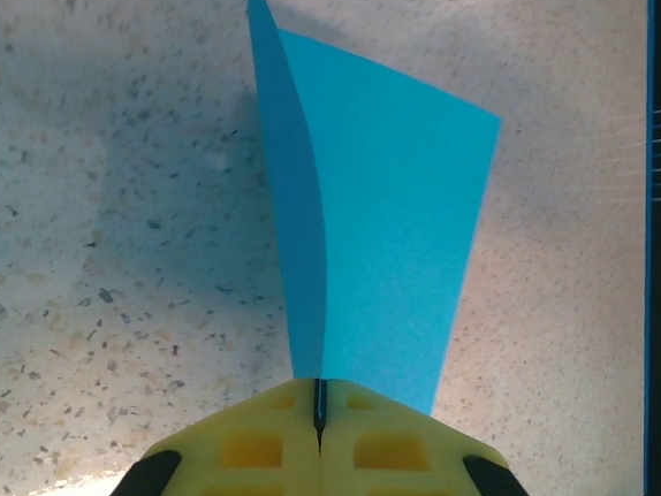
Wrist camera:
(1) between the point at column 206, row 395 and the point at column 37, row 474 which is further from camera
Solution: the point at column 206, row 395
(2) Could you estimate how far the point at column 84, row 386 is from the camera?
Solution: 13.0 cm
(3) What's the distance to the point at column 377, row 443 from the camera position?
Solution: 7.0 cm
(4) Need depth of the point at column 184, row 84 from the camera.
Solution: 14.9 cm
(5) If I'm looking through this camera, how far away is the point at column 241, row 306?
Solution: 16.5 cm
(6) how far away is the point at column 487, row 283 from the camera in this shot
Solution: 28.4 cm
(7) Give me the direct distance from the point at column 241, row 306 to the point at column 37, row 474.
Solution: 7.7 cm
